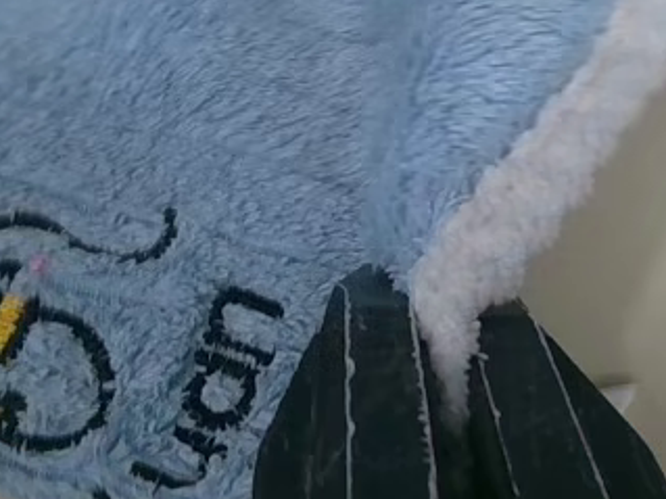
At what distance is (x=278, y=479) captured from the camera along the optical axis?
0.07 metres

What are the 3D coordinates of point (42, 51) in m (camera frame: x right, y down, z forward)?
(-0.042, -0.029, 0.120)

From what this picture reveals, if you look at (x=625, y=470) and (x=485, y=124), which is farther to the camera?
(x=485, y=124)

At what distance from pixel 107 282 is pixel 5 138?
28 millimetres

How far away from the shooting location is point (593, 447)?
0.220ft

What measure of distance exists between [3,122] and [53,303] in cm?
2.9

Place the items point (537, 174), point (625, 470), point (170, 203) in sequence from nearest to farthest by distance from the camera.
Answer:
point (625, 470) < point (537, 174) < point (170, 203)

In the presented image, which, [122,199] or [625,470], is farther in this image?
[122,199]

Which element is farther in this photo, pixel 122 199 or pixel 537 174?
pixel 122 199

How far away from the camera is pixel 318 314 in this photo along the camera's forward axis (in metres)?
0.10

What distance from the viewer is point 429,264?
3.30 inches

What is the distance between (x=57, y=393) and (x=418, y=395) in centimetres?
5.3

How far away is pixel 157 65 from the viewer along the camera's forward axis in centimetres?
11.7

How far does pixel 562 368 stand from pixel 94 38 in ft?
0.27

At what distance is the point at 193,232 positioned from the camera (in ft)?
0.35

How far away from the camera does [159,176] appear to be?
111 millimetres

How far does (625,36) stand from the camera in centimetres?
9.5

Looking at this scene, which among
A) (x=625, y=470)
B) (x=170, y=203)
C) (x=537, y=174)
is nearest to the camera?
(x=625, y=470)

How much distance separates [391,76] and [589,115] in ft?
0.09

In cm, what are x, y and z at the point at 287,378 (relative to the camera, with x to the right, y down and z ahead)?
(-0.5, 1.5, 10.0)

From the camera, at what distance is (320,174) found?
106 millimetres

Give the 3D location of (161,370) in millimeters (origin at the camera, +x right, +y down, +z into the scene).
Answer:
(-21, 15, 102)
